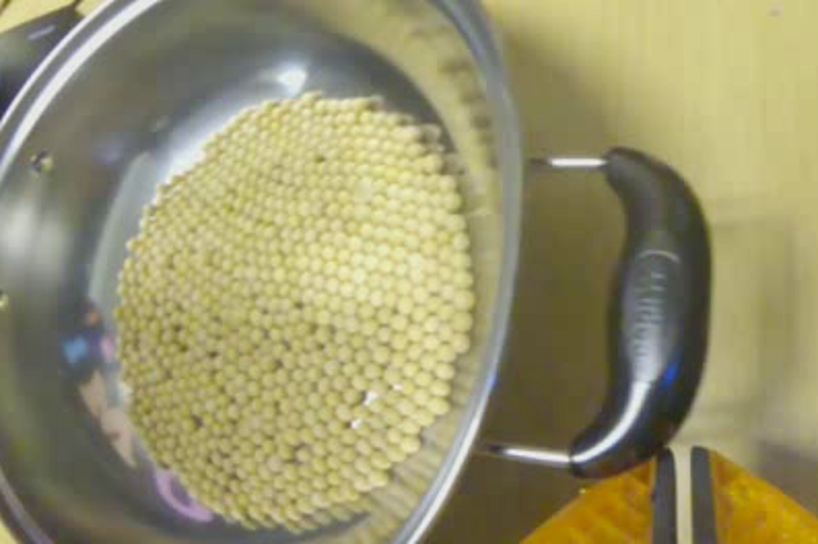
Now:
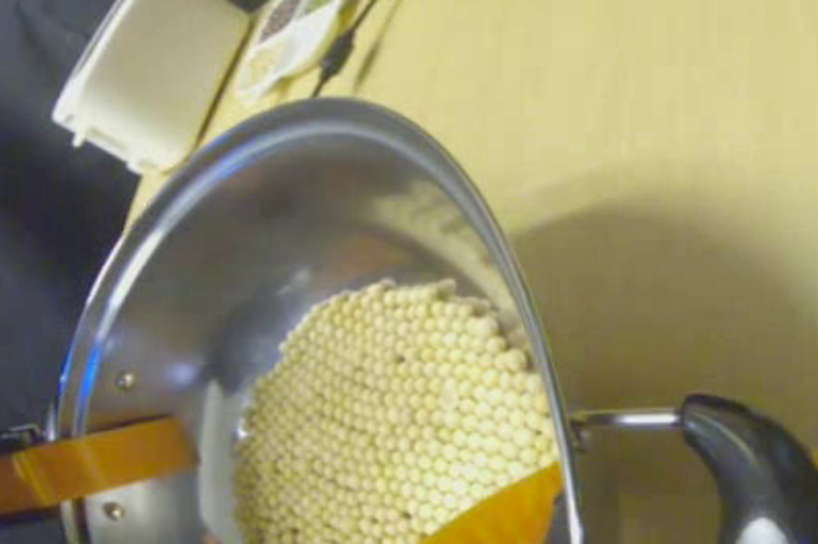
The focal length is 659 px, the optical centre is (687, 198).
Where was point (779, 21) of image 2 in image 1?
out of view
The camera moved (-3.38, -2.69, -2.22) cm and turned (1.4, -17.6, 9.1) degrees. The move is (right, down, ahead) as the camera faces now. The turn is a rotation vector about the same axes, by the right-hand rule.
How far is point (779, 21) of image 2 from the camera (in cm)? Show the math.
Same point in image 1: out of view, so can't triangulate
Depth ≈ 32.9 cm
